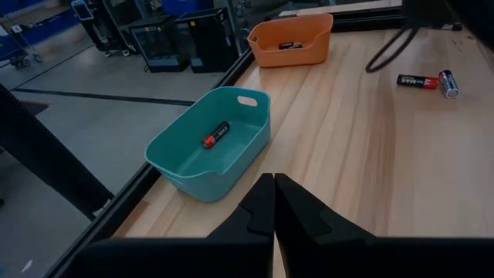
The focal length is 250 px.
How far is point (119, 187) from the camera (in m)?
1.548
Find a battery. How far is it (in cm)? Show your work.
Location: (211, 139)
Endpoints: (203, 146), (228, 123)
Size in pixels = √((228 - 203)² + (146 - 123)²) = 34 px
Actual size ≈ 5.1 cm
Depth = focal length · actual size / size in pixels = 250 · 5.1 / 34 = 37.5 cm
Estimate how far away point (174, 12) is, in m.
2.981
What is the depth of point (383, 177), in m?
0.259
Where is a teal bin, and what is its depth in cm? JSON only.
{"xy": [201, 177], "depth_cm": 24.5}
